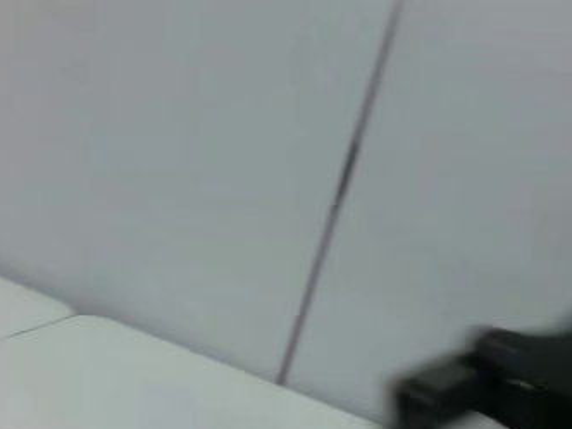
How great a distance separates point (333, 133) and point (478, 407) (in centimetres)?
40.8

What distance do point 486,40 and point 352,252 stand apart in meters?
0.181

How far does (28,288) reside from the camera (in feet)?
2.914

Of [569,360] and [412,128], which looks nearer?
[569,360]

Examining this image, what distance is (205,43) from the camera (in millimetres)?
838

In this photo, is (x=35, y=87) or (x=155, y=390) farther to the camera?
(x=35, y=87)

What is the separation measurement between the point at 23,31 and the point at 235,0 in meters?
0.185

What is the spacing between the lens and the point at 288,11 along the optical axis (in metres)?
0.820

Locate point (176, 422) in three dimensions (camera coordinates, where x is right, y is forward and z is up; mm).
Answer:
(-72, 687, -139)

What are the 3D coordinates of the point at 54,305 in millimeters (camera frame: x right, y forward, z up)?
(-192, 858, -76)

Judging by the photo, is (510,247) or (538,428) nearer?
(538,428)

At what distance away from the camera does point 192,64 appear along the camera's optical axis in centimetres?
84.1

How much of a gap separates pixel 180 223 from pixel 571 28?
12.72 inches

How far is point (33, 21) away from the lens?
0.873 m

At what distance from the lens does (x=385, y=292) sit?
2.683 ft

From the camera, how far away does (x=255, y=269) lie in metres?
0.842

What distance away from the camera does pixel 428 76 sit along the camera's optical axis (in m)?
0.799

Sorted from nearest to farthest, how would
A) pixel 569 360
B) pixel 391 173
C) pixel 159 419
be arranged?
pixel 569 360, pixel 159 419, pixel 391 173

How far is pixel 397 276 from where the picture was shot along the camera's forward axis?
81.5 cm

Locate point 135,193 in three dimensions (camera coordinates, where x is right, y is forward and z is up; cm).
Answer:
(-12.4, 86.2, 1.8)

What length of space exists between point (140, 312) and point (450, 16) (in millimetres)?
336

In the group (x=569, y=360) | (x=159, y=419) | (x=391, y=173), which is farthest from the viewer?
(x=391, y=173)
